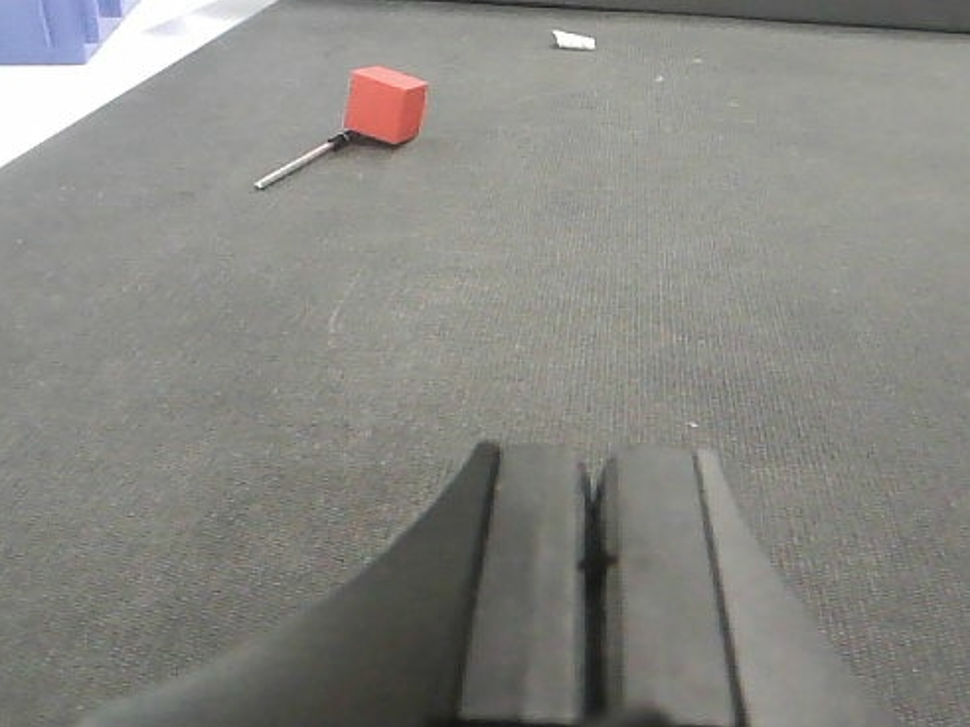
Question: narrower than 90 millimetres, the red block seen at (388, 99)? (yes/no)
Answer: Yes.

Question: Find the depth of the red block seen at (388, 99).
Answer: Around 57.6 centimetres.

